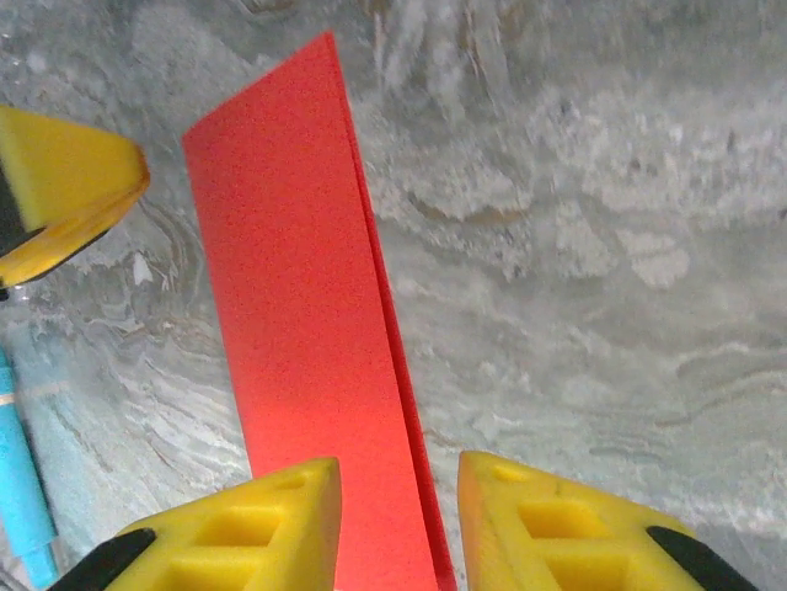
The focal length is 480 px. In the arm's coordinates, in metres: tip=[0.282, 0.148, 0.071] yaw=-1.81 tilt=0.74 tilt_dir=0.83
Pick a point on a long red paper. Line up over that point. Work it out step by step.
Long red paper: pixel (312, 341)
Where the gripper would land: (523, 400)
Error right in the image ≈ -0.086 m
Error up in the image ≈ 0.008 m
Image right, in the arm's axes = (cos(yaw), sin(yaw)) = (cos(-1.81), sin(-1.81)) = (-0.237, -0.972)
Image up, in the arm's axes = (-sin(yaw), cos(yaw)) = (0.972, -0.237)
Move = error right · image right + error up · image up = -0.086 · (-0.237, -0.972) + 0.008 · (0.972, -0.237) = (0.028, 0.082) m
Goal = tip + move = (0.282, 0.148) + (0.028, 0.082) = (0.310, 0.230) m
Length of the move = √(0.028² + 0.082²) = 0.087 m
Lined up before the move (within 0.02 m)? 0.087 ≥ 0.02, so no
